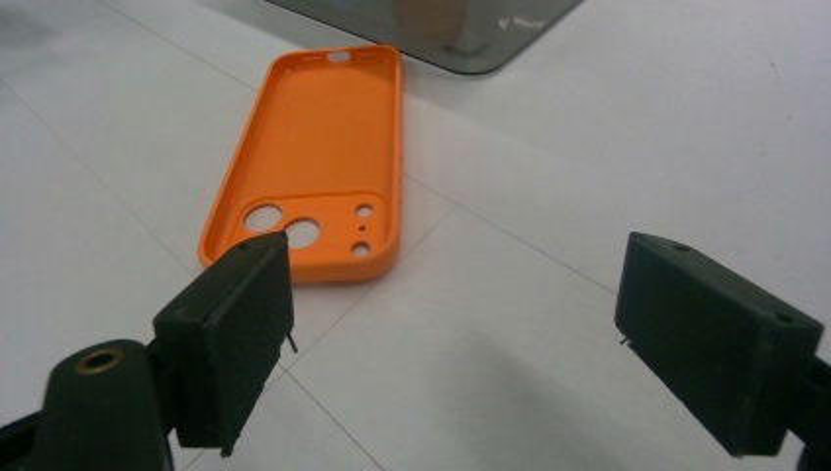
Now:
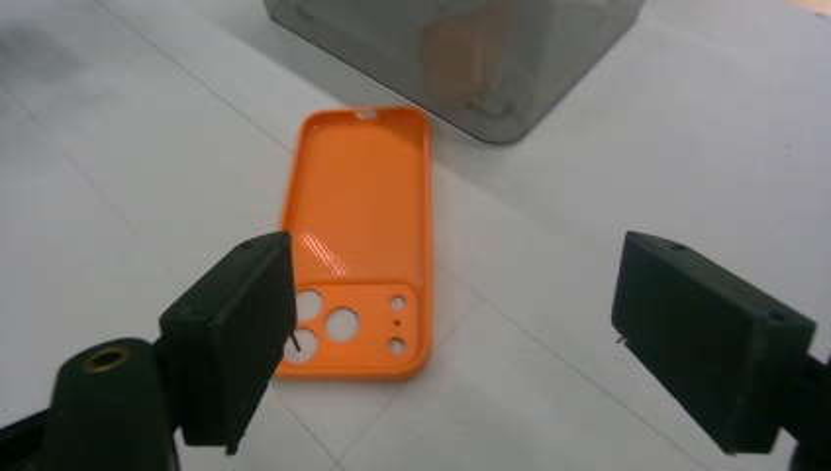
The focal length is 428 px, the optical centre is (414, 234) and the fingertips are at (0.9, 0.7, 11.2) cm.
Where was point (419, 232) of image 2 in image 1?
[389, 150]
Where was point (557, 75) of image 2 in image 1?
[535, 16]
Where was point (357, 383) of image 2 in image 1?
[318, 288]
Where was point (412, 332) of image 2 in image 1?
[379, 235]
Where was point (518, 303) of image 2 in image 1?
[497, 207]
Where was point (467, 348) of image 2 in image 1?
[441, 250]
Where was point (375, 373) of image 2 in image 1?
[335, 272]
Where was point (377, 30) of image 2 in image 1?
out of view
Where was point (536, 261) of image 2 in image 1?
[515, 171]
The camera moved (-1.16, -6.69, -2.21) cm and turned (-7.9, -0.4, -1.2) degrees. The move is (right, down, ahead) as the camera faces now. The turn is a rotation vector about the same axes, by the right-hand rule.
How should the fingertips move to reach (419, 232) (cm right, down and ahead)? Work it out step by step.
Same point in image 1: (389, 150)
Lens distortion: small
Without the rotation = (389, 150) rotated by (7.9, 0.4, 1.2) degrees = (394, 86)
Parallax in y = 86 - 232 = -146 px
Pixels from centre = 86 - 234 = -148 px
Depth = (focal length · move down - pixels from centre · move ahead) / parallax = (428 · (-6.69) - (-148) · (-2.21)) / (-146) = (-2863.32 - 327.08) / (-146) = -3190.4 / (-146) = 21.9 cm
Right of the camera = (x - centre x) · depth / focal length = (419 - 414) · 21.9 / 428 = 0.3 cm
Down from the camera = (y - centre y) · depth / focal length = (232 - 234) · 21.9 / 428 = -0.1 cm
From the fingertips = (right, down, depth) - fingertips = (0.3, -0.1, 21.9) - (0.9, 0.7, 11.2) = (-0.6, -0.8, 10.7) cm
Between the fingers? no
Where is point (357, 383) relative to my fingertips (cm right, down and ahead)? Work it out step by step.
Same point in image 1: (318, 288)
Lens distortion: small
Without the rotation = (318, 288) rotated by (7.9, 0.4, 1.2) degrees = (321, 227)
Parallax in y = 227 - 383 = -156 px
Pixels from centre = 227 - 234 = -7 px
Depth = (focal length · move down - pixels from centre · move ahead) / parallax = (428 · (-6.69) - (-7) · (-2.21)) / (-156) = (-2863.32 - 15.47) / (-156) = -2878.79 / (-156) = 18.5 cm
Right of the camera = (x - centre x) · depth / focal length = (357 - 414) · 18.5 / 428 = -2.5 cm
Down from the camera = (y - centre y) · depth / focal length = (383 - 234) · 18.5 / 428 = 6.4 cm
From the fingertips = (right, down, depth) - fingertips = (-2.5, 6.4, 18.5) - (0.9, 0.7, 11.2) = (-3.4, 5.7, 7.3) cm
Between the fingers? no
